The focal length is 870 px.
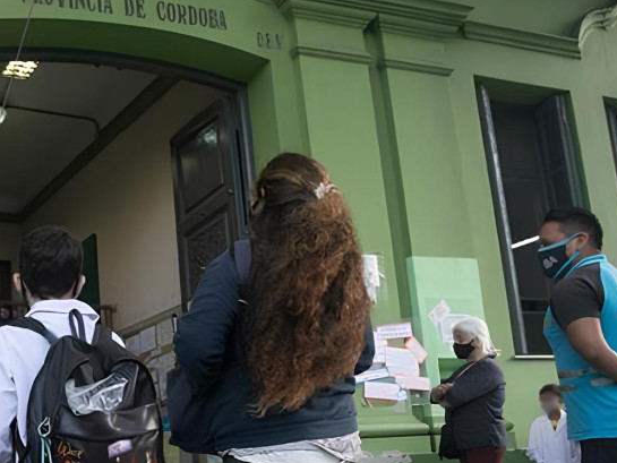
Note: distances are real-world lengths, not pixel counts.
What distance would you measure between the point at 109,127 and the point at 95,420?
348 inches

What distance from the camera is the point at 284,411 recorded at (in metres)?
2.52

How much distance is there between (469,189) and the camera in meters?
8.22

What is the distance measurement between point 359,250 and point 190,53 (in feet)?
16.1

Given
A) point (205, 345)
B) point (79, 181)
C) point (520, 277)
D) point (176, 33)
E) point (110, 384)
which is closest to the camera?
point (110, 384)

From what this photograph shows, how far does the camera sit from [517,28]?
360 inches

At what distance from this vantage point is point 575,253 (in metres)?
4.10

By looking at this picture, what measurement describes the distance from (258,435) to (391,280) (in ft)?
15.9

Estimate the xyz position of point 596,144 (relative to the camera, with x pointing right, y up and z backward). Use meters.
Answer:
(2.73, 0.79, -9.26)

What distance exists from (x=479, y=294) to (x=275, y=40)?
2.74 meters

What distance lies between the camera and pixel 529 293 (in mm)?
8483

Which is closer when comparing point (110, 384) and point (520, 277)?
point (110, 384)

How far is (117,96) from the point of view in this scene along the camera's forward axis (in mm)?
9860

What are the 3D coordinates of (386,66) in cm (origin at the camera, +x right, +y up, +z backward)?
(63, 139, -796)

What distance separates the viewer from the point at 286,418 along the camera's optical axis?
2525 millimetres

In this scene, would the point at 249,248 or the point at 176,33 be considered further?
the point at 176,33

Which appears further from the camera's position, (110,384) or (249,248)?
(249,248)

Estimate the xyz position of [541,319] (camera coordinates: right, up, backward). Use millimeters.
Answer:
(2117, -851, -8486)

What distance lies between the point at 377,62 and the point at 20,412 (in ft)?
20.7

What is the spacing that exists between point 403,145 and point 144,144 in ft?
11.2

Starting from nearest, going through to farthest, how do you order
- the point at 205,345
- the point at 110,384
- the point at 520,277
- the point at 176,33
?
the point at 110,384
the point at 205,345
the point at 176,33
the point at 520,277

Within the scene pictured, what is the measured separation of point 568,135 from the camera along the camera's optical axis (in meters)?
9.15

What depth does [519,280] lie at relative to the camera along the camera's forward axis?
8431 mm
